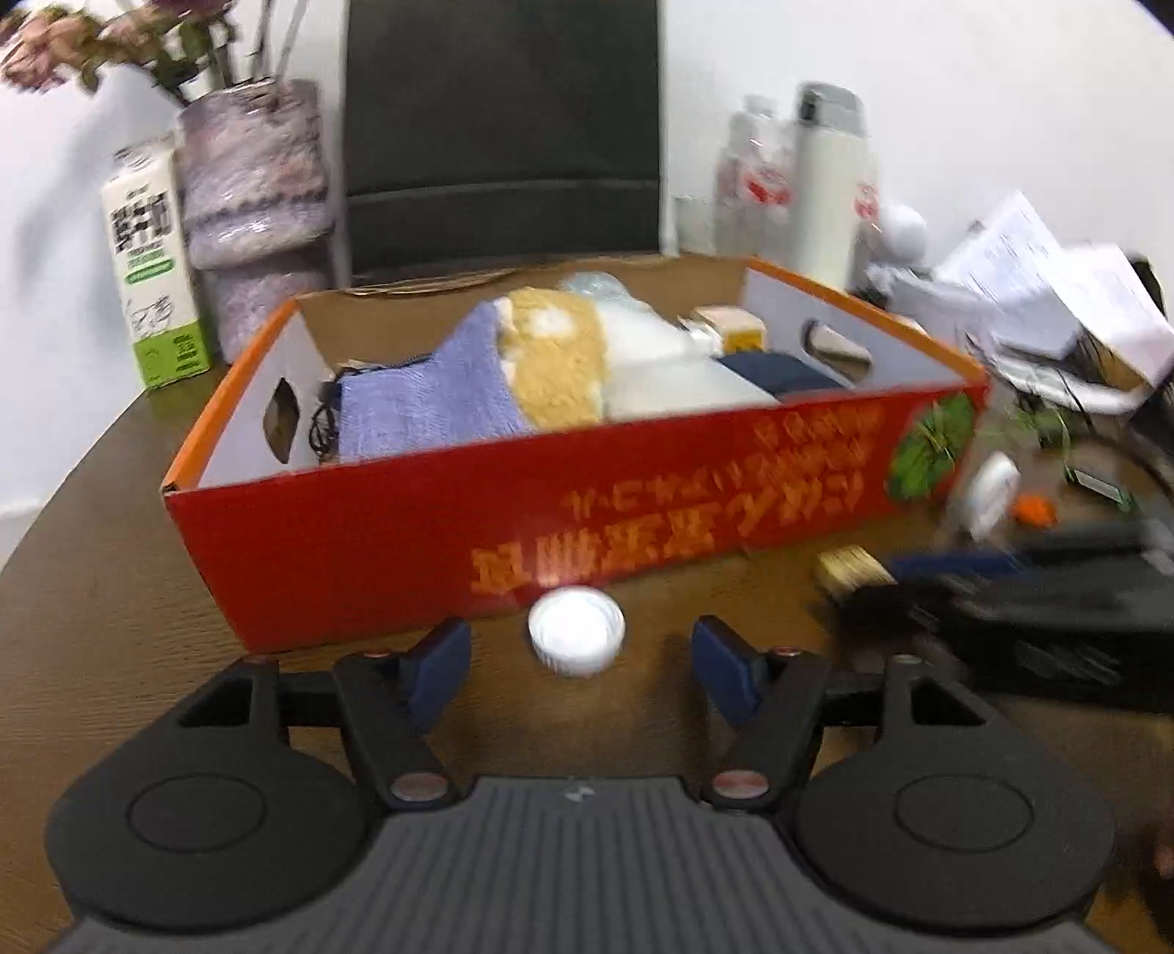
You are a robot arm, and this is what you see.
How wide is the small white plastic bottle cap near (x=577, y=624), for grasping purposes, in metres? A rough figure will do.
About 0.03 m
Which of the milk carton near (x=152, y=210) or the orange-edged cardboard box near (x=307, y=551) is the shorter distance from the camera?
The orange-edged cardboard box
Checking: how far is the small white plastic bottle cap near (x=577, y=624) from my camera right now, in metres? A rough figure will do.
About 0.17 m
